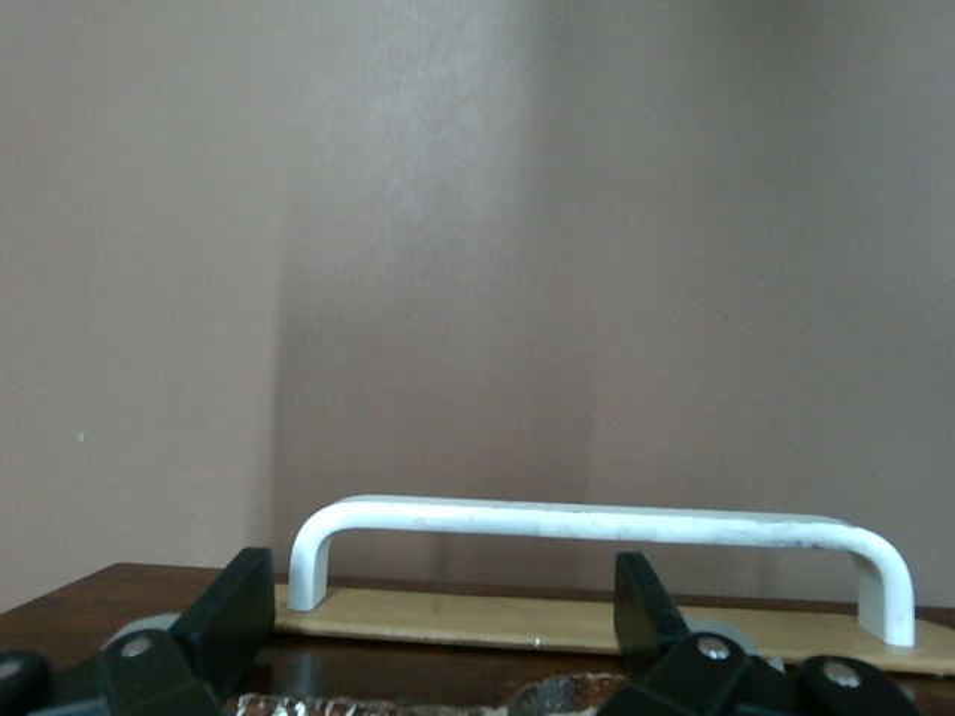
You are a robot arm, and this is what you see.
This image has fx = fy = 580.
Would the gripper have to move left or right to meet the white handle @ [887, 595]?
Easy: right.
